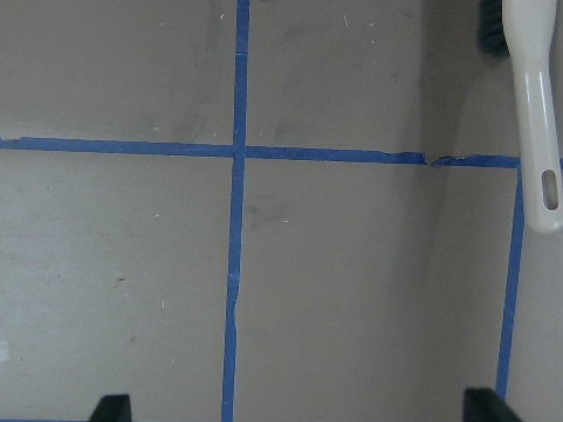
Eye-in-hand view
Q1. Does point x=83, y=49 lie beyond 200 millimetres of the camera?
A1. Yes

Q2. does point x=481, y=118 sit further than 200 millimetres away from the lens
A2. Yes

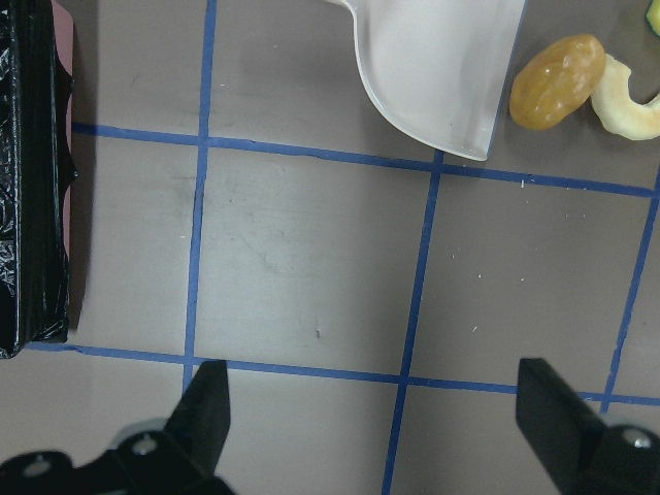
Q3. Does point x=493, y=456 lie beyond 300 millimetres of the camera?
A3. Yes

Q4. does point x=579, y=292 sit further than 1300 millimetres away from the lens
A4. No

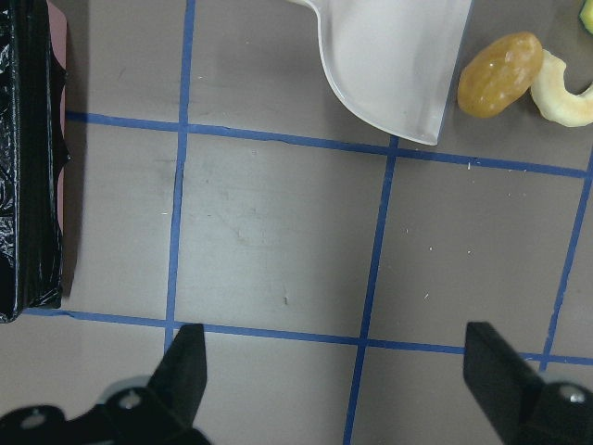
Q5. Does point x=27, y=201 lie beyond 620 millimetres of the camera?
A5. No

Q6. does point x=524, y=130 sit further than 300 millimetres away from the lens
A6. Yes

